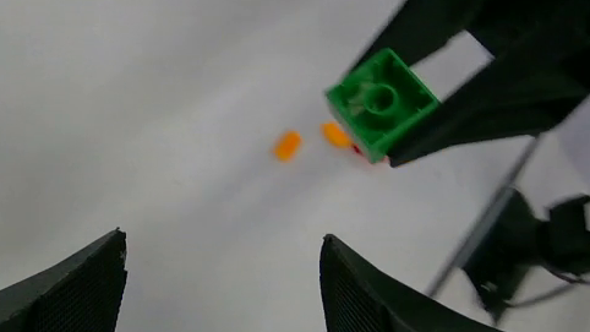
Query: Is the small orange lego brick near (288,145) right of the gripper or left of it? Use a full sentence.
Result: For alignment with the small orange lego brick near (288,145), the direction of travel is right.
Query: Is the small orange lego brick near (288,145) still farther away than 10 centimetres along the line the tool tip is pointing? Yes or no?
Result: yes
